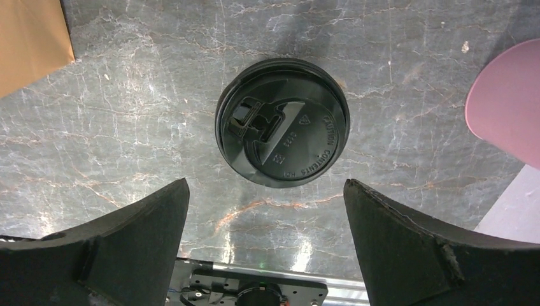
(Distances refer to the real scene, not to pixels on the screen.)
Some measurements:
- d(pixel 512,31, pixel 305,206): 0.264 m
- distance to pixel 214,170 minus distance to pixel 48,51: 0.092 m
- est. distance pixel 48,51 to pixel 476,64: 0.376 m
- measured distance pixel 257,122 to pixel 93,128: 0.199 m
